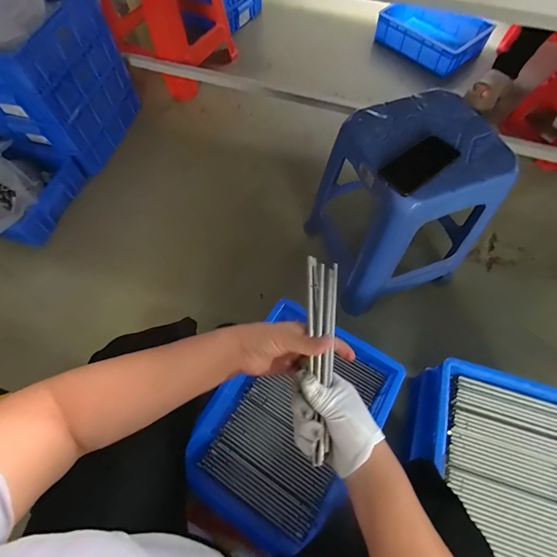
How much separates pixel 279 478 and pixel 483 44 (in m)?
1.938

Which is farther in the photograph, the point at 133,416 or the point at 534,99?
the point at 534,99

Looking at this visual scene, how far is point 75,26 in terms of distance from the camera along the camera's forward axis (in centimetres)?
95.3

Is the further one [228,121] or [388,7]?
[388,7]

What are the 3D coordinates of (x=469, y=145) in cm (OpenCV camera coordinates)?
(38.2, -26.6, 66.1)

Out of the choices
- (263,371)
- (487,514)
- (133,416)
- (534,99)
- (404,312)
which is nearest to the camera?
(133,416)

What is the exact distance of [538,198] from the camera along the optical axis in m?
1.341

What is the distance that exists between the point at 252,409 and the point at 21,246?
1.183m

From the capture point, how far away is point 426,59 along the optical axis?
1417 millimetres

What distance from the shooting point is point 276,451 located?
0.703m

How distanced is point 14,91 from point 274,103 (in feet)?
2.761

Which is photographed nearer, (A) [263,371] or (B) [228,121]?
(A) [263,371]

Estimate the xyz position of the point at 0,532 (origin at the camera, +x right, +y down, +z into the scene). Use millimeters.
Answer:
(-189, 173, 225)

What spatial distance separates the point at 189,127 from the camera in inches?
53.62

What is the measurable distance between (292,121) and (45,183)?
2.889 ft

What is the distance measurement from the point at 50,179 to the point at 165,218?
45.3cm

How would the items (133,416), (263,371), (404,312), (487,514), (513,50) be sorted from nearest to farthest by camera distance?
1. (133,416)
2. (263,371)
3. (487,514)
4. (404,312)
5. (513,50)

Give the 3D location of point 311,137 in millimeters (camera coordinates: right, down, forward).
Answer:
(127, -552, 1295)

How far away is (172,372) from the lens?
0.384m

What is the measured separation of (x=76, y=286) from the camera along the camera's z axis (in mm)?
1379

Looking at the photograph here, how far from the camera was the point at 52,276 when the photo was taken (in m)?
1.346

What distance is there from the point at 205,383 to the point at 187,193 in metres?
1.189

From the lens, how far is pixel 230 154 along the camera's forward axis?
4.476ft
